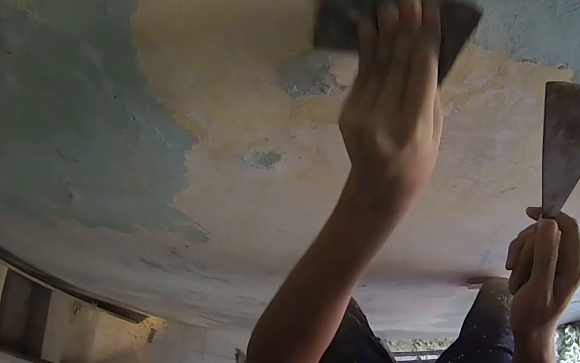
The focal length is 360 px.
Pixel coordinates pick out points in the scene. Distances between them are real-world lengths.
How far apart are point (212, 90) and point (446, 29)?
0.217 m

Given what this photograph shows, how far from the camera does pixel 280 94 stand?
1.052ft

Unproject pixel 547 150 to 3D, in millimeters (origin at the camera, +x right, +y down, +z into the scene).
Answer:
(200, -24, 225)

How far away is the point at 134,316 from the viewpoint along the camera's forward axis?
296.2 centimetres

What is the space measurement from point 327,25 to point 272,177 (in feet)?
0.789

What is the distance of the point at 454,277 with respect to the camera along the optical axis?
77.7cm

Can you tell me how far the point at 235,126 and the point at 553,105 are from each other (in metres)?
0.303

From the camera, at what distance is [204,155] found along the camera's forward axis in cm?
43.2

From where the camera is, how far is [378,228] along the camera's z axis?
30.2 centimetres

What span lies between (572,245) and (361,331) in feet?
1.776

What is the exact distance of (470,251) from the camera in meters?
0.621

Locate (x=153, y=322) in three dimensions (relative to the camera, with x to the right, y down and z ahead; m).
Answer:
(-1.260, 1.241, 2.854)

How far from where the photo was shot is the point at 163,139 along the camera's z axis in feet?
1.355

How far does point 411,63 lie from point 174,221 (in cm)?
55.3

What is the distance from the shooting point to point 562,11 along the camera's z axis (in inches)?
7.09

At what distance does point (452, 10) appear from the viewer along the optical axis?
208mm

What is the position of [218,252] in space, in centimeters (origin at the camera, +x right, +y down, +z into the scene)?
(-16.4, 15.7, 78.0)

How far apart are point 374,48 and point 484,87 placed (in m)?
0.111
